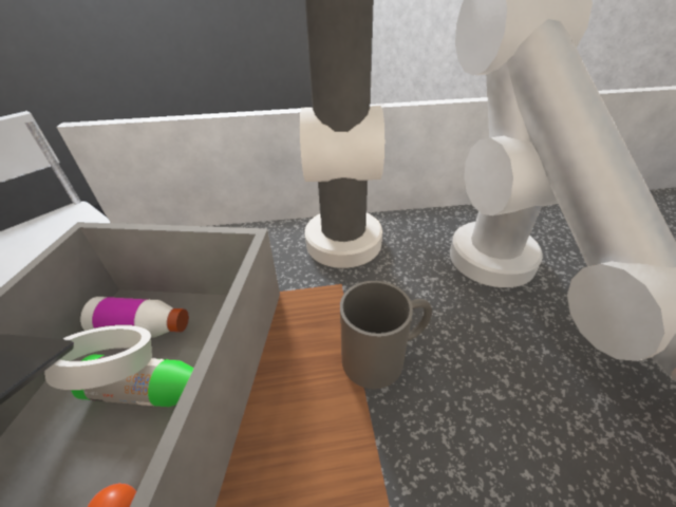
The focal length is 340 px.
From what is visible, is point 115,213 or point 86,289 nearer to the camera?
point 86,289

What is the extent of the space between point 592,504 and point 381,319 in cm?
25.2

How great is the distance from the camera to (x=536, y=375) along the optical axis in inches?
15.73

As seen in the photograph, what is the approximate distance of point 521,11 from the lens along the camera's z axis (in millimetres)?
363

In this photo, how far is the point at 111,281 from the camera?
1.655ft

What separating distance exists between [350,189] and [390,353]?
0.240 m

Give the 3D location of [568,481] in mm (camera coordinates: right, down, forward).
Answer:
(216, 213, 318)

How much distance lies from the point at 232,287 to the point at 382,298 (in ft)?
0.550

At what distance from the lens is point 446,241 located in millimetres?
596

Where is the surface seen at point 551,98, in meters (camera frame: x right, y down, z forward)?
(0.232, -0.168, 0.369)

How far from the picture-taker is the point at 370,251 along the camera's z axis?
54.3 cm

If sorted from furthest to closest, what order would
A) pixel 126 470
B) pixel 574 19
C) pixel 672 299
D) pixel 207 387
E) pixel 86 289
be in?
pixel 86 289, pixel 574 19, pixel 126 470, pixel 672 299, pixel 207 387

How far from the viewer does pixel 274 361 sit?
42.2cm

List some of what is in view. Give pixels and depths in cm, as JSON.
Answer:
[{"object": "bottle", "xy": [133, 315], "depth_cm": 42.2}, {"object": "mug", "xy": [377, 316], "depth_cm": 41.8}]

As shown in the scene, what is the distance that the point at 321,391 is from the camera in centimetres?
39.1

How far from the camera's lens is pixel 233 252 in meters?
0.449

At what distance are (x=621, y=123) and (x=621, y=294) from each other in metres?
0.660

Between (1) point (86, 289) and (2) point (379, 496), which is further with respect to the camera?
(1) point (86, 289)
